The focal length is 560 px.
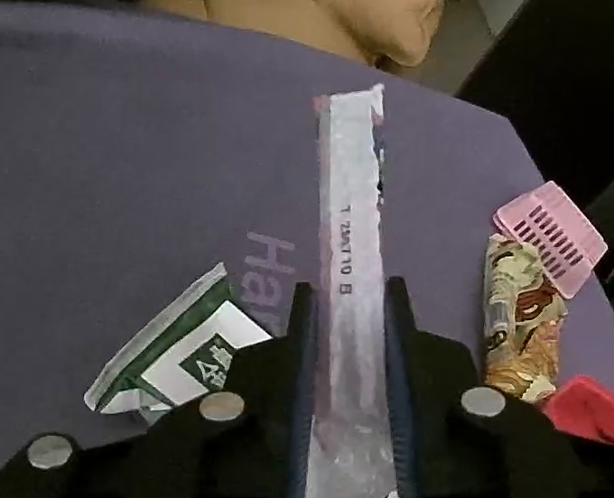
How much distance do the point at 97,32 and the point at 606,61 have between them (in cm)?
56.7

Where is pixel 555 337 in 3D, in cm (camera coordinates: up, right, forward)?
(-5.2, 13.5, 28.2)

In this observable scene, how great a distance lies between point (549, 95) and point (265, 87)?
483mm

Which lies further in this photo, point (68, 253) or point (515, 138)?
point (515, 138)

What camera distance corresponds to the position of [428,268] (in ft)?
1.081

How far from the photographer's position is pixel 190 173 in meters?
0.300

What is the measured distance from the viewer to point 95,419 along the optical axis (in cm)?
19.7

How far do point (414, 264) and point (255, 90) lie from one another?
0.160 metres

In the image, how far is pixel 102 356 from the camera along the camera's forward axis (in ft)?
0.704

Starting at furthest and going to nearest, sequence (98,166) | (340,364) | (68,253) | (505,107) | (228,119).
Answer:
1. (505,107)
2. (228,119)
3. (98,166)
4. (68,253)
5. (340,364)

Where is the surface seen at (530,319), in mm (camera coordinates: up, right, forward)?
(-43, 124, 294)

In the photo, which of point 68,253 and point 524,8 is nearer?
point 68,253

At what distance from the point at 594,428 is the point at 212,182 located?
249mm

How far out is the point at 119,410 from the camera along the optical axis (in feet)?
0.618

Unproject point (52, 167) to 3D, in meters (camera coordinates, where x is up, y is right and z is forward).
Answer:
(0.038, -0.130, 0.260)

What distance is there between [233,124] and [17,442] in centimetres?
22.9

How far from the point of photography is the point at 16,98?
0.276 meters

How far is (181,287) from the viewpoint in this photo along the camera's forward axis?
0.253 m

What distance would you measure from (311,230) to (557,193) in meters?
0.199

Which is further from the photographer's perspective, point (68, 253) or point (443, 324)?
point (443, 324)

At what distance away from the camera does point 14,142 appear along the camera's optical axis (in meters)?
0.258

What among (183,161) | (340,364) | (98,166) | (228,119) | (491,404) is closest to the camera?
(491,404)

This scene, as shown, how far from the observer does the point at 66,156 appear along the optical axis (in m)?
0.268
